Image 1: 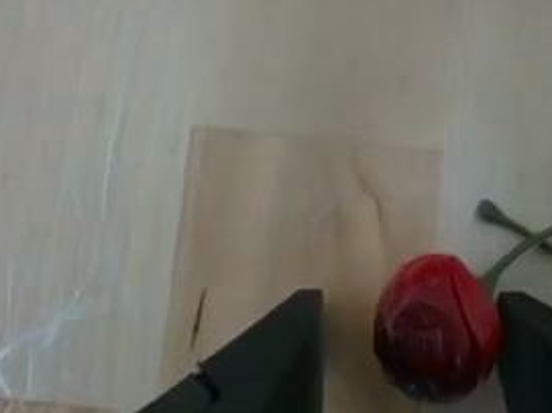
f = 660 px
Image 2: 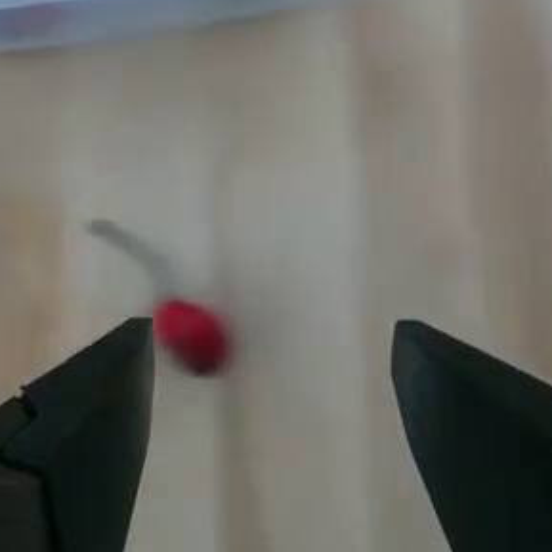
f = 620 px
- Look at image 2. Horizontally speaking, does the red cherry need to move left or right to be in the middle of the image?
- Right.
